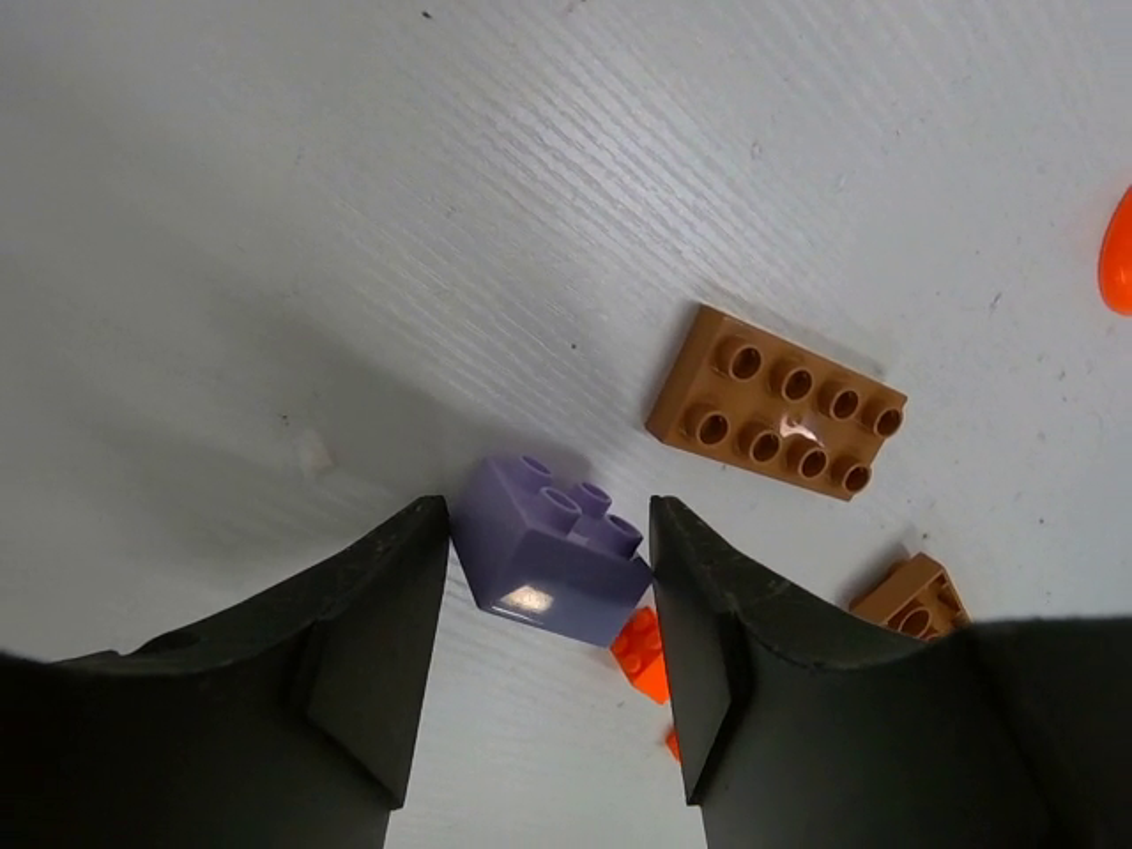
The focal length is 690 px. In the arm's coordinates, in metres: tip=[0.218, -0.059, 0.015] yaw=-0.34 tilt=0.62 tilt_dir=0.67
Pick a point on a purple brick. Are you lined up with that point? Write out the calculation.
Purple brick: pixel (549, 566)
Spot straight below the gripper: (543, 509)
Gap right in the picture ≈ -0.007 m
Gap up in the picture ≈ 0.001 m
Picture right, in the arm's axes = (cos(yaw), sin(yaw)) = (cos(-0.34), sin(-0.34)) = (0.943, -0.333)
Picture up, in the arm's axes = (-sin(yaw), cos(yaw)) = (0.333, 0.943)
Move = gap right × picture right + gap up × picture up = -0.007 × (0.943, -0.333) + 0.001 × (0.333, 0.943) = (-0.006, 0.003) m
Target = tip + move = (0.218, -0.059) + (-0.006, 0.003) = (0.212, -0.056) m
Distance to move = √((-0.006)² + 0.003²) = 0.007 m
Lined up (within 0.02 m)? 0.007 < 0.02, so yes
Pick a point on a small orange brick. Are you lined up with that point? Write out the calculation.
Small orange brick: pixel (641, 646)
Spot straight below the gripper: (543, 509)
Gap right in the picture ≈ 0.025 m
Gap up in the picture ≈ -0.045 m
Picture right, in the arm's axes = (cos(yaw), sin(yaw)) = (cos(-0.34), sin(-0.34)) = (0.943, -0.333)
Picture up, in the arm's axes = (-sin(yaw), cos(yaw)) = (0.333, 0.943)
Move = gap right × picture right + gap up × picture up = 0.025 × (0.943, -0.333) + (-0.045) × (0.333, 0.943) = (0.009, -0.051) m
Target = tip + move = (0.218, -0.059) + (0.009, -0.051) = (0.227, -0.110) m
Distance to move = √(0.009² + (-0.051)²) = 0.052 m
Lined up (within 0.02 m)? 0.052 ≥ 0.02, so no
